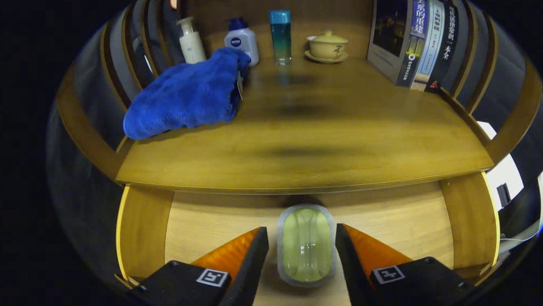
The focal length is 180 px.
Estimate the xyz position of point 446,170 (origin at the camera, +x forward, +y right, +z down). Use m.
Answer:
(0.118, 0.183, 0.019)

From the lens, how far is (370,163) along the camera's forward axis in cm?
14.4

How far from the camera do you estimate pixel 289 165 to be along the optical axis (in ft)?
0.517

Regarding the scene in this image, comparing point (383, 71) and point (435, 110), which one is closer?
point (435, 110)

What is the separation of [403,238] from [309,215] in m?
0.157

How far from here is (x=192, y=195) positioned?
0.293 metres

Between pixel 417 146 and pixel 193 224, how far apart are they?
343mm

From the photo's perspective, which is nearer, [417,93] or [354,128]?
[354,128]

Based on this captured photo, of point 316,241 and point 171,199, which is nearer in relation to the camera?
point 316,241

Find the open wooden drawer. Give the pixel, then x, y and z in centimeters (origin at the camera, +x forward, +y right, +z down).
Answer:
[416,223], at (18.5, 22.0, 12.7)

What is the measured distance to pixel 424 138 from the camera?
151mm

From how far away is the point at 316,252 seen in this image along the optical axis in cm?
17.2

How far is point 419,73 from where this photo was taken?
191mm

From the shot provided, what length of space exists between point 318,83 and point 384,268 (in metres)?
0.278

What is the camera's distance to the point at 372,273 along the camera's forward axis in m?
0.054

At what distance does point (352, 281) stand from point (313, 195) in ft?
0.617

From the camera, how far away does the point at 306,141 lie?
0.174m

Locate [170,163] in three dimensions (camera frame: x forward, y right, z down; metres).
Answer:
(0.184, -0.120, 0.012)
